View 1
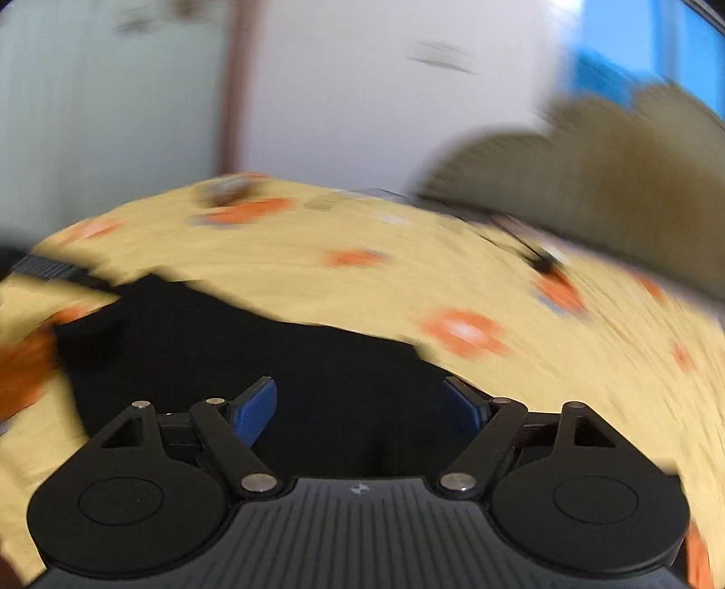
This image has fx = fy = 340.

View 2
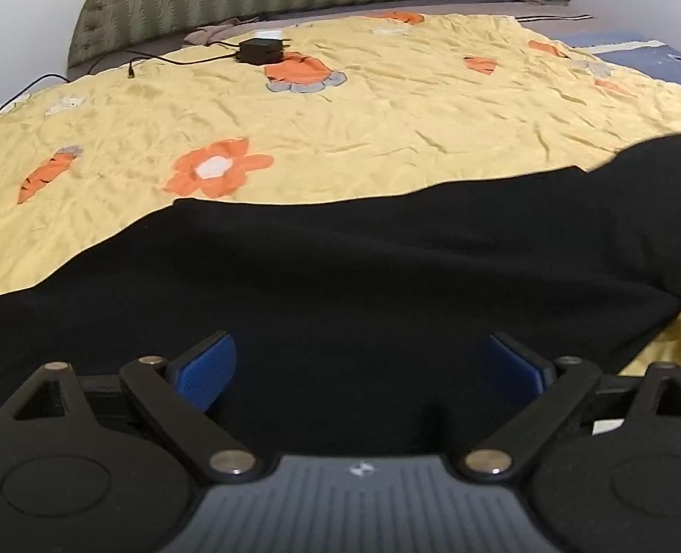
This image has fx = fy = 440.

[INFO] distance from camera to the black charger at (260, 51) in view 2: 0.585 m.
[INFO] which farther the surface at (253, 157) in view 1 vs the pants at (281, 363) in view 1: The surface at (253, 157) in view 1.
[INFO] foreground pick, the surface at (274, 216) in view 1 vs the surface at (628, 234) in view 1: The surface at (274, 216) in view 1.
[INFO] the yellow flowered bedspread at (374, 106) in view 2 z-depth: 0.436 m.
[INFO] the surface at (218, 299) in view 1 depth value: 0.310 m.
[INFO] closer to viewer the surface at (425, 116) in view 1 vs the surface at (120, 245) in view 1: The surface at (120, 245) in view 1.
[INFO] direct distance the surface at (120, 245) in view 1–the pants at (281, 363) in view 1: 0.328 m.
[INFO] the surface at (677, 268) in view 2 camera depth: 0.228 m.
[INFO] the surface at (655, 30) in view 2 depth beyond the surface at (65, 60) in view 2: 0.466 m.
